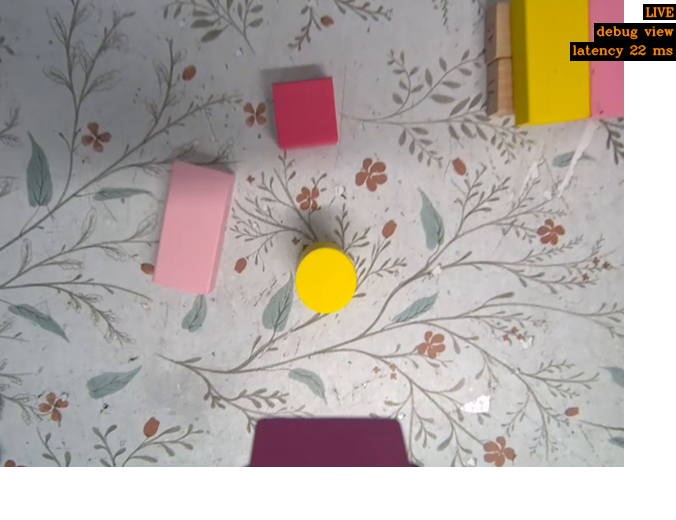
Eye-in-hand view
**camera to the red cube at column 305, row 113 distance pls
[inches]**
8.4 in

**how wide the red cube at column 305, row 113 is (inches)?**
1.2 in

